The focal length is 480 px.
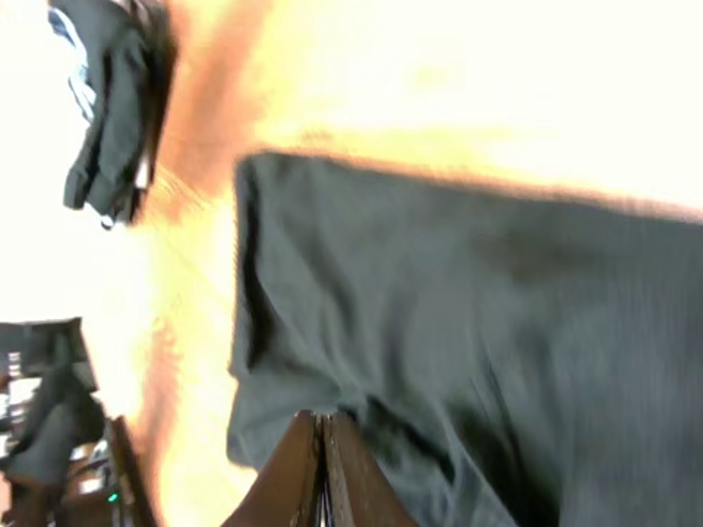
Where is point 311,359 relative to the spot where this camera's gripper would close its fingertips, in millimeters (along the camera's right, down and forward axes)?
(-15, 16, 156)

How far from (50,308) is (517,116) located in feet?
3.33

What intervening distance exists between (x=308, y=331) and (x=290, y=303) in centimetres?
2.2

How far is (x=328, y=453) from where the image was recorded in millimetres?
74

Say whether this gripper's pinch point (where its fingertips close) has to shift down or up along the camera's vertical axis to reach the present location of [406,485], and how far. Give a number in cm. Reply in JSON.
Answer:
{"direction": "down", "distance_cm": 5.2}

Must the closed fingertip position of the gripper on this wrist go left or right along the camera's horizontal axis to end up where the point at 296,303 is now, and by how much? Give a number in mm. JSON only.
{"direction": "left", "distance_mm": 24}

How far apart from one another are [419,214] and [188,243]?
0.32 metres

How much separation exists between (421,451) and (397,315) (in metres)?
0.06

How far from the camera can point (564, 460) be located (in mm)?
162

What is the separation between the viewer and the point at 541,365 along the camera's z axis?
0.17m

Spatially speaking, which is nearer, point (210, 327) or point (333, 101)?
point (333, 101)

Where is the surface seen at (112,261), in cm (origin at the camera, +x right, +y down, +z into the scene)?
(-38.0, -0.4, 72.8)

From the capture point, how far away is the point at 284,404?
262 mm

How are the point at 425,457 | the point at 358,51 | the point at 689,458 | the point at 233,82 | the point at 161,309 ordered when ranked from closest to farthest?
the point at 689,458 < the point at 425,457 < the point at 358,51 < the point at 233,82 < the point at 161,309

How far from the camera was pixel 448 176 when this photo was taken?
0.22 meters

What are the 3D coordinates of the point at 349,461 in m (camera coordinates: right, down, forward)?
(0.000, 0.029, 0.069)

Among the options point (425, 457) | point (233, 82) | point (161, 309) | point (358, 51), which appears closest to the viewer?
point (425, 457)

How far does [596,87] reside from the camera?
168 millimetres

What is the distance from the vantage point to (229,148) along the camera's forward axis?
0.40 m

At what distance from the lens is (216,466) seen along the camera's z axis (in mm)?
385

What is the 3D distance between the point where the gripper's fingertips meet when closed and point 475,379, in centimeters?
9.9

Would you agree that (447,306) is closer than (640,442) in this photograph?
No

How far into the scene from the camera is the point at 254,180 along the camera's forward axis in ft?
0.96

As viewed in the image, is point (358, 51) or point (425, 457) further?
point (358, 51)

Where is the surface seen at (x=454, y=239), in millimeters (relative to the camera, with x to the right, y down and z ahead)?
(42, -10, 197)

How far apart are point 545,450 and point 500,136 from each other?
11.9 cm

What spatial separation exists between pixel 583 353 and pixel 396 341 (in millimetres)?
72
